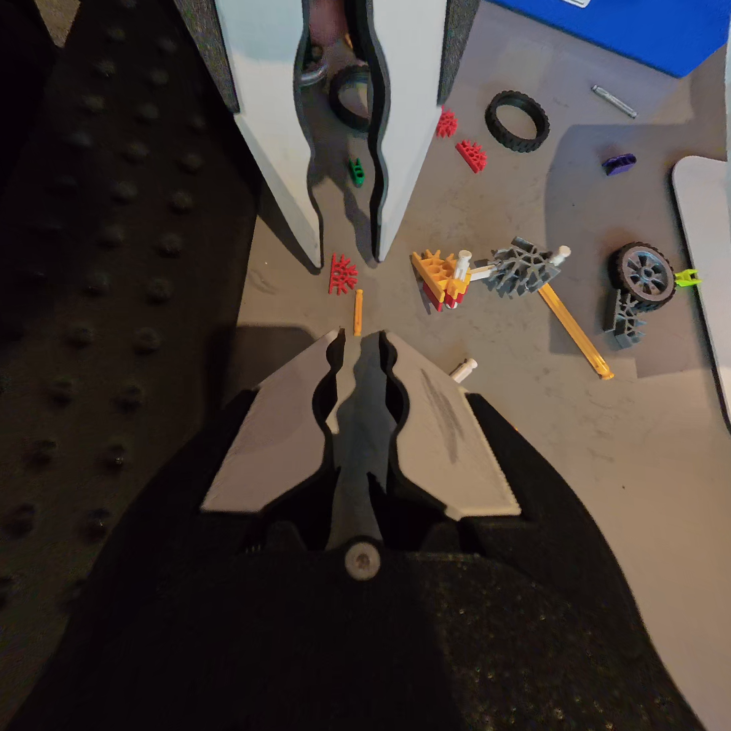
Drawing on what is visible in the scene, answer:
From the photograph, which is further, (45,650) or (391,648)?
(45,650)

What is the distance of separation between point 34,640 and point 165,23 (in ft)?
0.87

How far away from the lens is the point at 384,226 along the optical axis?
141 mm

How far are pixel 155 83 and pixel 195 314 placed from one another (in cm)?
11.9

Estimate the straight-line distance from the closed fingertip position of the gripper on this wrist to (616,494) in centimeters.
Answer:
16.2

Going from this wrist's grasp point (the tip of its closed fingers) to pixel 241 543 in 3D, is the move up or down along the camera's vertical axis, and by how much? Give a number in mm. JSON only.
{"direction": "down", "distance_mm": 48}

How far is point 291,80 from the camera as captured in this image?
3.97 inches

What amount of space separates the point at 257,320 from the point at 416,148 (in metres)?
0.10

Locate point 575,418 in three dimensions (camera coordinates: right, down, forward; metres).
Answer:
(0.119, 0.030, 0.173)

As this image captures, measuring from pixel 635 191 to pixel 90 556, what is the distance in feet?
1.20

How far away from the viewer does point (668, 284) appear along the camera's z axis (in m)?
0.20

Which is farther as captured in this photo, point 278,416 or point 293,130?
point 293,130

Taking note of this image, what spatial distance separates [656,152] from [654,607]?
306 millimetres

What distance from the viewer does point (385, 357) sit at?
130 mm

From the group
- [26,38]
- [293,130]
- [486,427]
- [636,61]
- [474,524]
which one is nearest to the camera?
[474,524]

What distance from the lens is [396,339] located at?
12.5 centimetres

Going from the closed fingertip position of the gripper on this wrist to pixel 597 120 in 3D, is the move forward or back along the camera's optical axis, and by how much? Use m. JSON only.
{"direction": "forward", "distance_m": 0.078}

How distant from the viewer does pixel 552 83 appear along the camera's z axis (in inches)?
9.06

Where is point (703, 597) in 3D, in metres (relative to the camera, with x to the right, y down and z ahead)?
(0.179, 0.123, 0.163)

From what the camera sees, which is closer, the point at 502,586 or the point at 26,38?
the point at 502,586

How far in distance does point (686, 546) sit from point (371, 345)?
0.20 meters

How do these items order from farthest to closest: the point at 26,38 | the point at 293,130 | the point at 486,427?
the point at 26,38
the point at 293,130
the point at 486,427

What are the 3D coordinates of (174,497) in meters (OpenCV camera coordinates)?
(-0.041, 0.028, 0.065)

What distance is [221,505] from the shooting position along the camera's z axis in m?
0.06

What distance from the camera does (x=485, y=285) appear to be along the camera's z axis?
18.2 cm

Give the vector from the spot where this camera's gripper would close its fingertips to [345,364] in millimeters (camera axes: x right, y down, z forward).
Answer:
(-11, 14, 5)

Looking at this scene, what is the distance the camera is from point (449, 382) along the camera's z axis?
100mm
